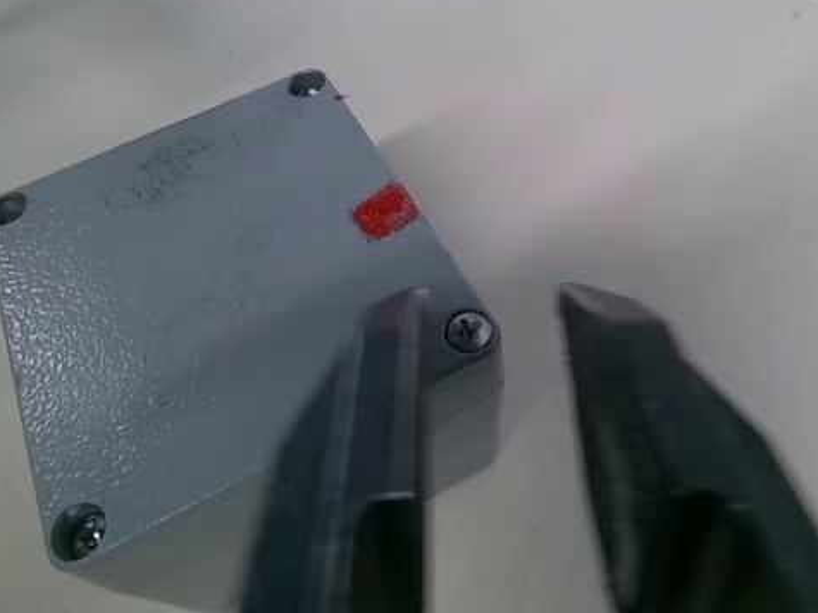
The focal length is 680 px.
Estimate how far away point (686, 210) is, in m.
0.185
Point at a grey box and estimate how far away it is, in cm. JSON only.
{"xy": [188, 274], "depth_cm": 11.9}
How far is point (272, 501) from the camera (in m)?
0.066
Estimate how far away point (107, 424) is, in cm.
10.4
